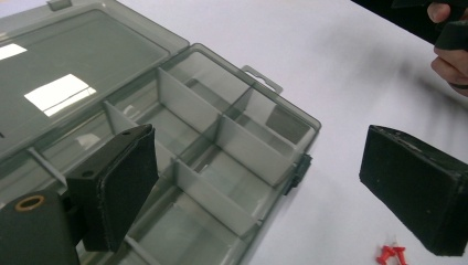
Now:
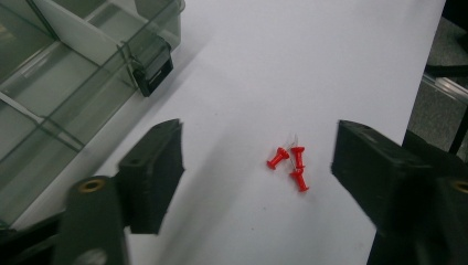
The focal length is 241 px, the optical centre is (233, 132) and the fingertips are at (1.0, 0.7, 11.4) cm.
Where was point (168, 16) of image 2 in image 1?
[309, 143]
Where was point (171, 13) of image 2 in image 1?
[311, 142]
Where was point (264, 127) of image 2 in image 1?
[368, 226]
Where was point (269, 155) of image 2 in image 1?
[377, 252]
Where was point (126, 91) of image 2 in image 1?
[274, 193]
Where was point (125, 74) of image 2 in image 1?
[286, 184]
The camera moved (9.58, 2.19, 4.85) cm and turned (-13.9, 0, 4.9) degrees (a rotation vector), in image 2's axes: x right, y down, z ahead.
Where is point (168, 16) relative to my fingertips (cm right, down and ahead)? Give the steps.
Same point in image 1: (309, 143)
Lens distortion: small
With the camera's turn undone = (309, 143) rotated by (13.9, 0, -4.9) degrees = (309, 77)
Parallax in x = 309 - 168 = 141 px
Pixels from centre = 309 - 233 = 76 px
Depth = (focal length * move right - pixels from centre * move ahead) / parallax = (241 * 9.58 - 76 * 4.85) / 141 = (2308.78 - 368.6) / 141 = 1940.18 / 141 = 13.8 cm
Right of the camera = (x - centre x) * depth / focal length = (168 - 233) * 13.8 / 241 = -3.7 cm
Down from the camera = (y - centre y) * depth / focal length = (16 - 132) * 13.8 / 241 = -6.6 cm
Offset = (right, down, depth) - fingertips = (-3.7, -6.6, 13.8) - (1.0, 0.7, 11.4) = (-4.7, -7.3, 2.4) cm
Between the fingers? no
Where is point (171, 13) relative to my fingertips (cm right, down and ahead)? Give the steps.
Same point in image 1: (311, 142)
Lens distortion: small
With the camera's turn undone = (311, 142) rotated by (13.9, 0, -4.9) degrees = (311, 76)
Parallax in x = 311 - 171 = 140 px
Pixels from centre = 311 - 233 = 78 px
Depth = (focal length * move right - pixels from centre * move ahead) / parallax = (241 * 9.58 - 78 * 4.85) / 140 = (2308.78 - 378.3) / 140 = 1930.48 / 140 = 13.8 cm
Right of the camera = (x - centre x) * depth / focal length = (171 - 233) * 13.8 / 241 = -3.6 cm
Down from the camera = (y - centre y) * depth / focal length = (13 - 132) * 13.8 / 241 = -6.8 cm
Offset = (right, down, depth) - fingertips = (-3.6, -6.8, 13.8) - (1.0, 0.7, 11.4) = (-4.6, -7.5, 2.4) cm
Between the fingers? no
